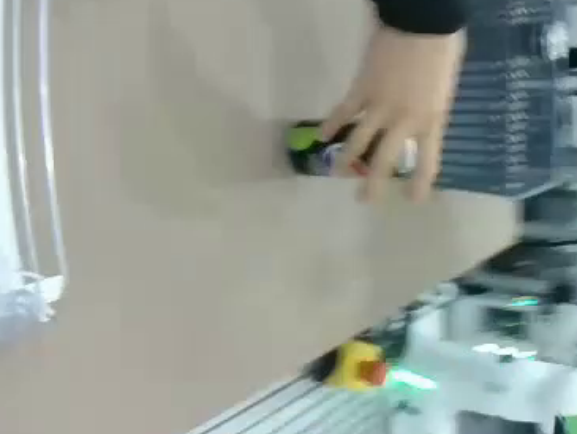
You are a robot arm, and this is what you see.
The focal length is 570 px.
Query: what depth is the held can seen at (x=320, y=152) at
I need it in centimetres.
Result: The camera is 54.8 centimetres from the held can seen at (x=320, y=152).
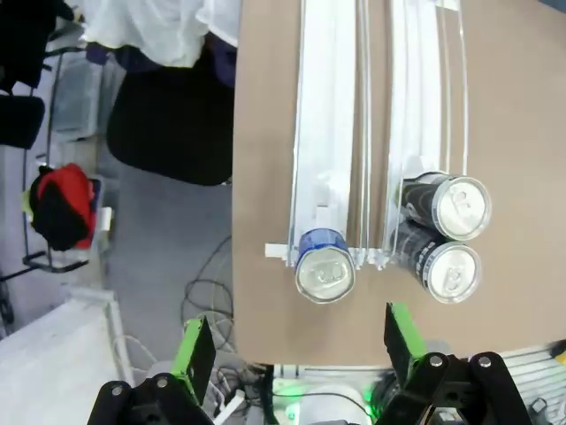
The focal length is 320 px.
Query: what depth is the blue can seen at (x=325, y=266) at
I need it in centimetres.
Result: The camera is 26.4 centimetres from the blue can seen at (x=325, y=266).
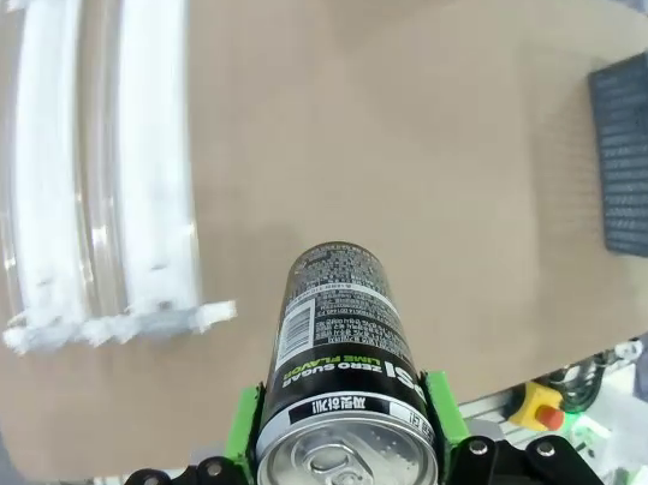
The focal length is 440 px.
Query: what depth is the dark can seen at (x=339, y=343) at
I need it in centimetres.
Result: The camera is 12.7 centimetres from the dark can seen at (x=339, y=343).
